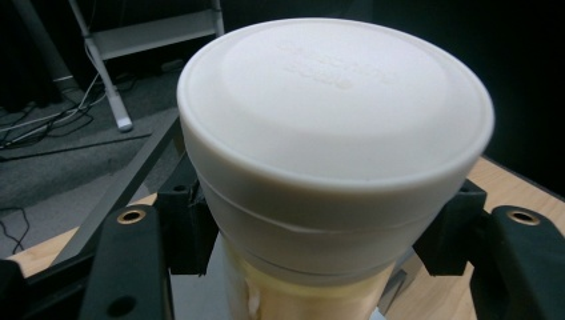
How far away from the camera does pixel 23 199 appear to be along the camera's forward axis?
1208 millimetres

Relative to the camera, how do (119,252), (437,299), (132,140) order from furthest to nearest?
(132,140)
(437,299)
(119,252)

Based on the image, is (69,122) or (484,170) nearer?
(484,170)

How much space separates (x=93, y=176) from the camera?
4.281ft

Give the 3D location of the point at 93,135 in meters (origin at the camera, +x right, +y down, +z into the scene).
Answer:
(-0.998, -0.132, 1.520)

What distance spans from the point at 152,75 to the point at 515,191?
213.1 centimetres

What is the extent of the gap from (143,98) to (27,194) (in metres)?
0.806

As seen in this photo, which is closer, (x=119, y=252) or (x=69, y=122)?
(x=119, y=252)

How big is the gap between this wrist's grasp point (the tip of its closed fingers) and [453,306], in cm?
31.0

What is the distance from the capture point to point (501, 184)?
40.8cm

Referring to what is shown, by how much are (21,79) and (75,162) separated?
26.62 inches

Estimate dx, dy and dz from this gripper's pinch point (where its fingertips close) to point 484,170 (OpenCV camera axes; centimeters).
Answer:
(29.3, 1.3, 32.0)

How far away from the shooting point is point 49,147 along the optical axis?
1445 millimetres

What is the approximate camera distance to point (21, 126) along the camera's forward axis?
155.5 centimetres

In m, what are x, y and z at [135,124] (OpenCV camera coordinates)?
(-0.813, -0.196, 1.588)

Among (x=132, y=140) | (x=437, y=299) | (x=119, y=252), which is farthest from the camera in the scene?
(x=132, y=140)

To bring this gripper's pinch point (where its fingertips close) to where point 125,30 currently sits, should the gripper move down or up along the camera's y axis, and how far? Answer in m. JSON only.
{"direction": "up", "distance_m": 0.743}

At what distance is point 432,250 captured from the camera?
0.268ft

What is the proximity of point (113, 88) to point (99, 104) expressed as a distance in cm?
16.0

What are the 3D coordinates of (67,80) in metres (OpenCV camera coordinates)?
(-1.334, -0.493, 1.776)

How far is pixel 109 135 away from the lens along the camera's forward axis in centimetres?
152.1

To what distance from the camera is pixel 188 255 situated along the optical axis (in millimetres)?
81

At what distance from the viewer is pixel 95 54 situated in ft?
5.192

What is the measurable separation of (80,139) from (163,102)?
1.590 ft

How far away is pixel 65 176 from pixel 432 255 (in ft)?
5.236

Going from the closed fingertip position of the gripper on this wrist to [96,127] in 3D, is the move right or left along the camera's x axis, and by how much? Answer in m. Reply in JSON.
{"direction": "left", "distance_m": 1.027}

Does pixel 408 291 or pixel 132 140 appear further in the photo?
pixel 132 140
